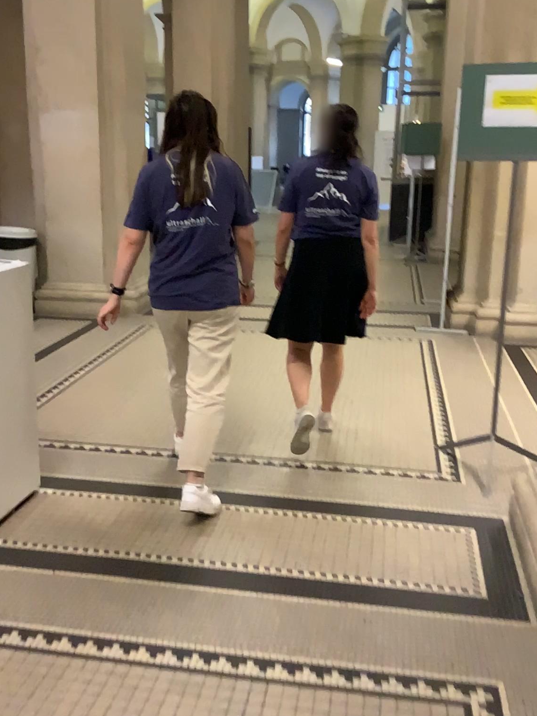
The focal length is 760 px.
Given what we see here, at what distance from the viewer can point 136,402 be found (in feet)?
14.1

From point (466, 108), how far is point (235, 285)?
1.32m

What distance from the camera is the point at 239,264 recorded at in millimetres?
3090

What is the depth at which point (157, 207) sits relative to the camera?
9.88ft

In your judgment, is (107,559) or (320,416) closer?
(107,559)

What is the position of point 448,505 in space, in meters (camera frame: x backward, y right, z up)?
(-3.20, 0.75, -0.61)

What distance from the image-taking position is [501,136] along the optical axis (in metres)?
3.22

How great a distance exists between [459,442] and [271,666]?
6.22 ft

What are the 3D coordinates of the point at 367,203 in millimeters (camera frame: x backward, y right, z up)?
(-3553, 466, 729)

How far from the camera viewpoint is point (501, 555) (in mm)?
2838

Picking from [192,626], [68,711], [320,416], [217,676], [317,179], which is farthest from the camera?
[320,416]

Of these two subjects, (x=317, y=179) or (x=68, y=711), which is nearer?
(x=68, y=711)

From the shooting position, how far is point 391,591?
2.61 meters

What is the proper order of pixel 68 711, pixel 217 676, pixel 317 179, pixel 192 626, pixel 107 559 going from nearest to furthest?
pixel 68 711
pixel 217 676
pixel 192 626
pixel 107 559
pixel 317 179

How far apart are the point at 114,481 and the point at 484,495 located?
1613 millimetres

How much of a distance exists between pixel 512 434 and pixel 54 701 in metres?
2.25

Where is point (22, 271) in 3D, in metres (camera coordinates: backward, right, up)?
(-3.01, -0.98, 0.35)

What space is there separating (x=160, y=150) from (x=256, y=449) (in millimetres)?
1553

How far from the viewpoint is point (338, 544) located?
2891 millimetres

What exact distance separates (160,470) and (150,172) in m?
1.36

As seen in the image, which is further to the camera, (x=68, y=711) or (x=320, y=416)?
(x=320, y=416)

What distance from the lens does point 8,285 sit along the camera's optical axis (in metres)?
2.88

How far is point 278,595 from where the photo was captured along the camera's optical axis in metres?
2.58
